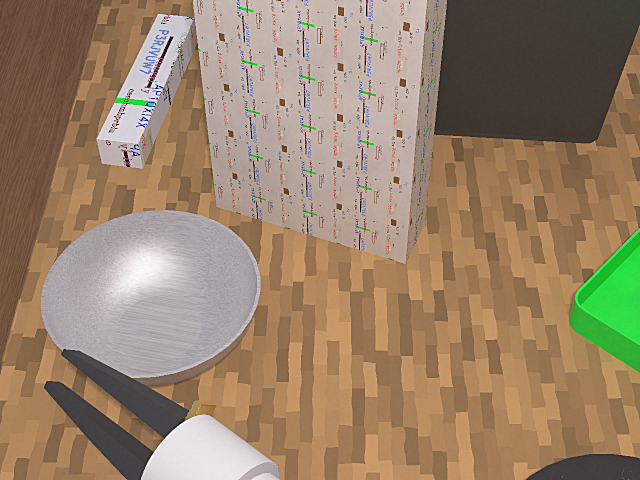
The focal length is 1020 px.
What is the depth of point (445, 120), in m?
1.050
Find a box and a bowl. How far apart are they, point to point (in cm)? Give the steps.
Box: pixel (147, 92), depth ≈ 107.0 cm
Bowl: pixel (153, 295), depth ≈ 92.3 cm
Difference across the image ≈ 20.6 cm
Depth difference = 107.0 − 92.3 = 14.7 cm
Total distance = √(difference across the image² + depth difference²) = √(20.6² + 14.7²) = 25.3 cm
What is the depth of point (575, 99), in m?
0.999
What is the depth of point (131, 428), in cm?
83.3
